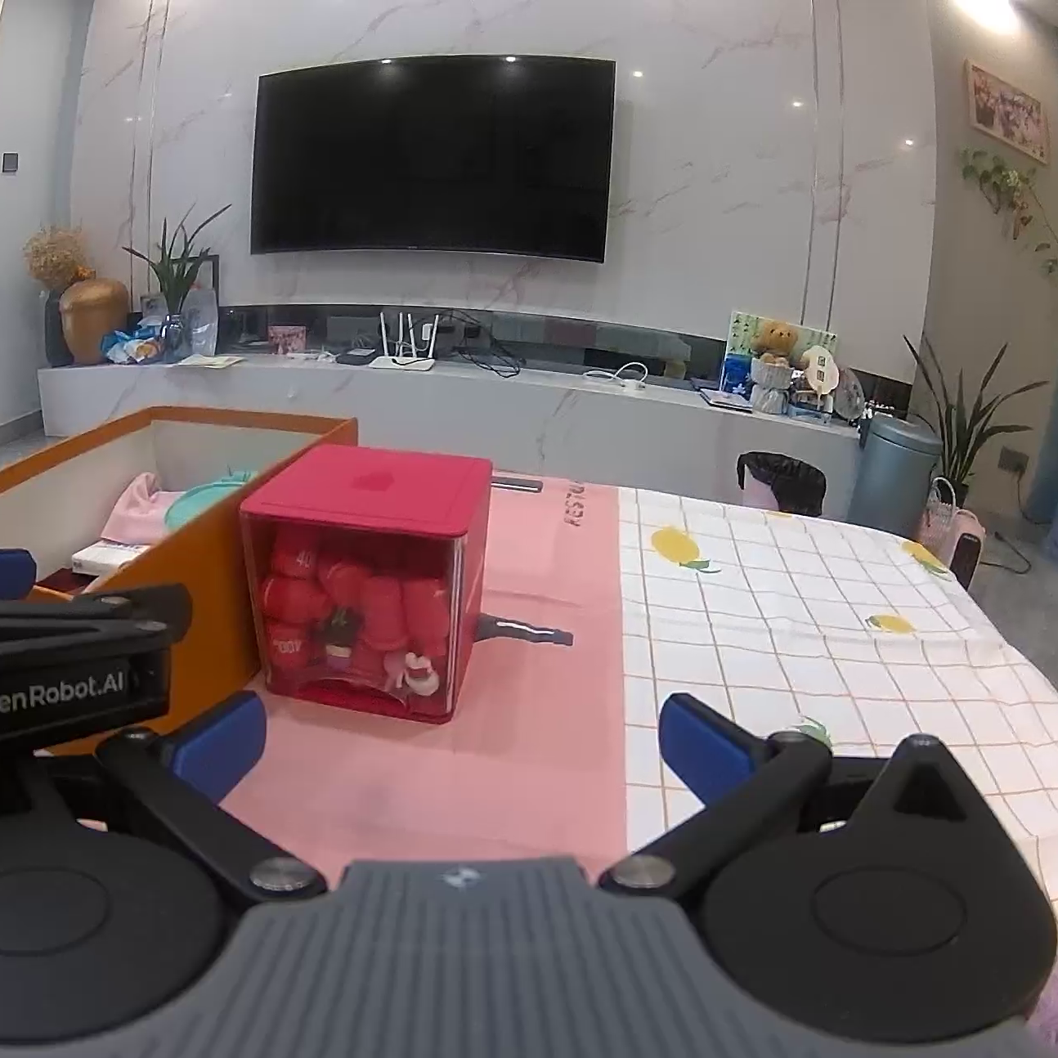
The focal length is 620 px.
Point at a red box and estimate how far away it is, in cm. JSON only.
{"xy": [362, 544], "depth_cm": 30.7}
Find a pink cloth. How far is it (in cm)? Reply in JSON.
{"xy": [136, 522], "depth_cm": 43.3}
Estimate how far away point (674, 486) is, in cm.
179.0
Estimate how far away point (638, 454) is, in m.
1.78
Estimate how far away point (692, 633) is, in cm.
43.5
